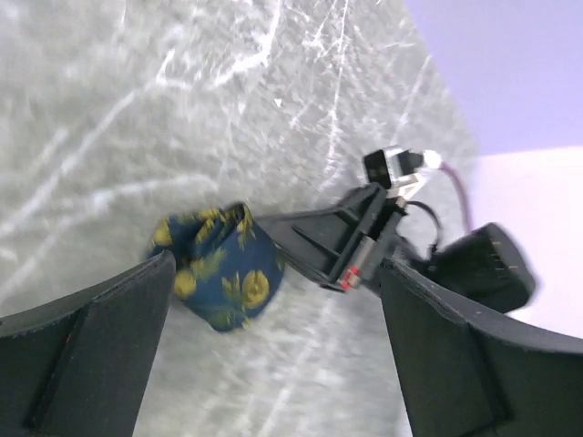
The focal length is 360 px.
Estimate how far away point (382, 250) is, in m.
0.299
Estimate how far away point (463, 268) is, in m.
0.297
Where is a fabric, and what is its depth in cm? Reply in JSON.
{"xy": [230, 263], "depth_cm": 22.3}
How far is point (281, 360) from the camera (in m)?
0.352
